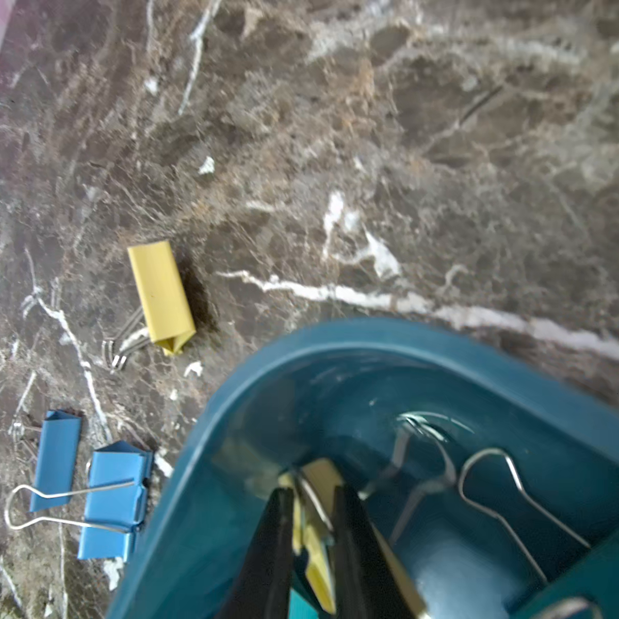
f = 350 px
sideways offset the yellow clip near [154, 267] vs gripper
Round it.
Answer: 8 centimeters to the left
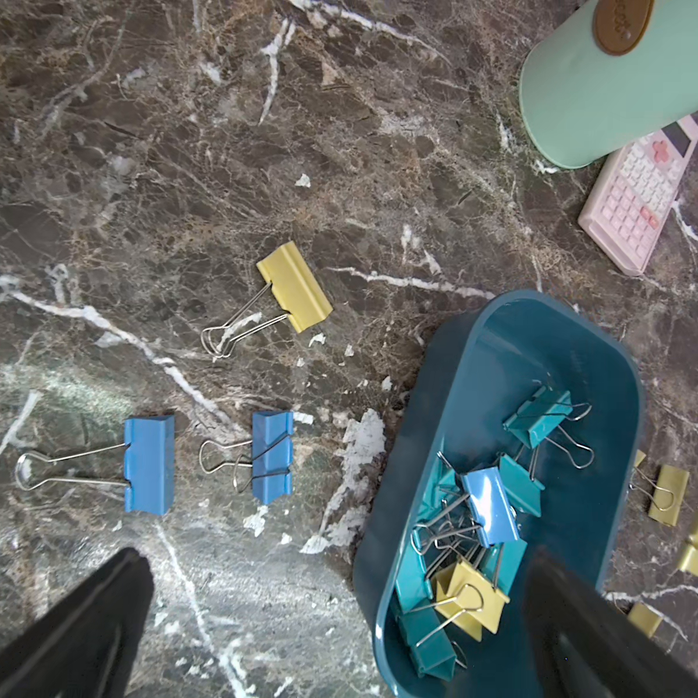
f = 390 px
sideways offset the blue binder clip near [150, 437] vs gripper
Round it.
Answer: 10 centimeters to the left
